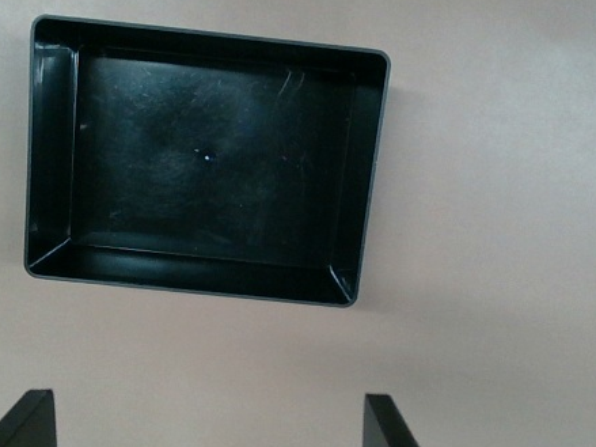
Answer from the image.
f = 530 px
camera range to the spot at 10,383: 598mm.
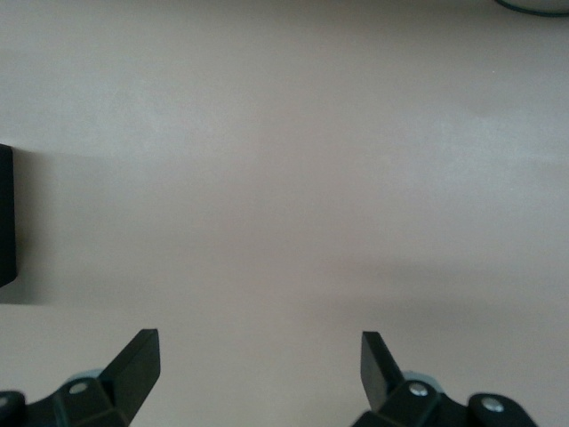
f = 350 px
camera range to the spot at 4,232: 531mm.
